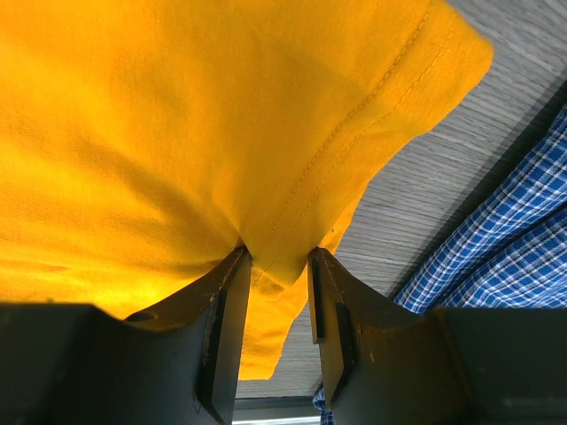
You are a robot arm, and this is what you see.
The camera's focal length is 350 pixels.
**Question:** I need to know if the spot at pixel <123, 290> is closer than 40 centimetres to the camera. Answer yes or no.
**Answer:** Yes.

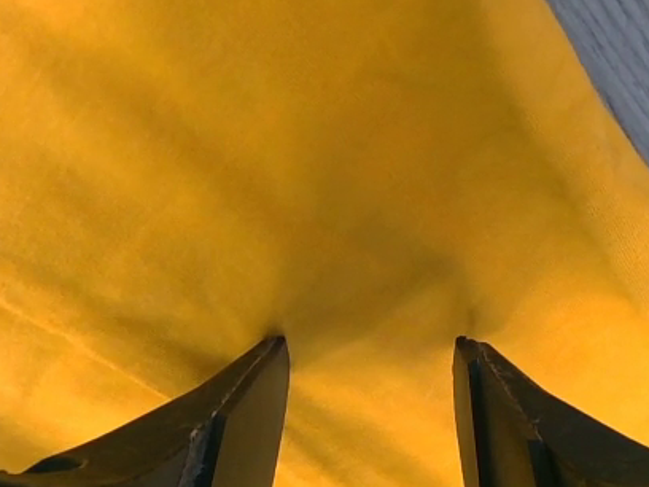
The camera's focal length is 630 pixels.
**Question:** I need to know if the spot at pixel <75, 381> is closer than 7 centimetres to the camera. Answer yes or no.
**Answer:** No.

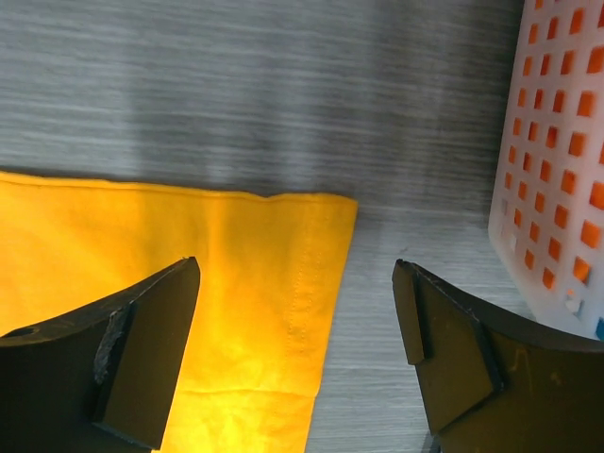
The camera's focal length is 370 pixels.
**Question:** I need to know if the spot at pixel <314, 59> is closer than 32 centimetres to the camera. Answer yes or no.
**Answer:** Yes.

